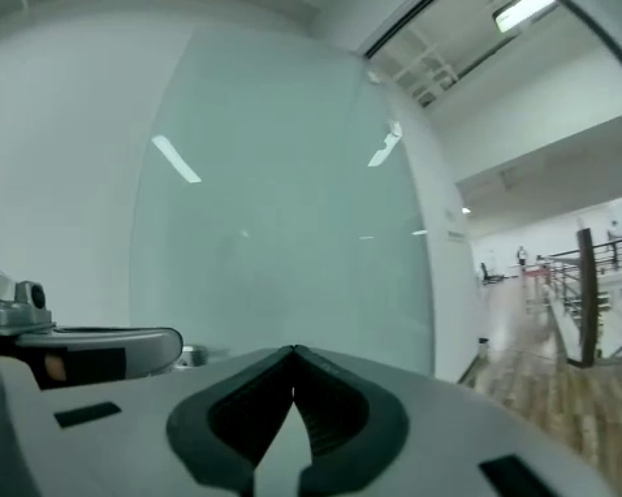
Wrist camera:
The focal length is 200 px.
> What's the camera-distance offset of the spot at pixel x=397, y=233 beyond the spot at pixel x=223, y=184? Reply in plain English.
The spot at pixel x=397, y=233 is more remote from the camera than the spot at pixel x=223, y=184 by 22.9 cm.
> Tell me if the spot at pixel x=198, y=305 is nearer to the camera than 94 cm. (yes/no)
yes
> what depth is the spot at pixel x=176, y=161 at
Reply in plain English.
The scene depth at the spot at pixel x=176, y=161 is 48.9 cm.
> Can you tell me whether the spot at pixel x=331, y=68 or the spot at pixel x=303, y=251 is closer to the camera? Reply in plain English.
Comparing the spot at pixel x=331, y=68 and the spot at pixel x=303, y=251, the smaller distance from the camera belongs to the spot at pixel x=303, y=251.
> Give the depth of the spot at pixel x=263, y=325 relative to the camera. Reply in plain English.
The z-distance from the camera to the spot at pixel x=263, y=325 is 55.1 cm.
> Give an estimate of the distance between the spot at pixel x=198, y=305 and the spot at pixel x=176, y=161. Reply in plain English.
Straight-line distance, the spot at pixel x=198, y=305 to the spot at pixel x=176, y=161: 43.0 cm.
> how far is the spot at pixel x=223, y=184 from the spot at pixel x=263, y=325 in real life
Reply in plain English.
The actual distance between the spot at pixel x=263, y=325 and the spot at pixel x=223, y=184 is close to 45.1 cm.
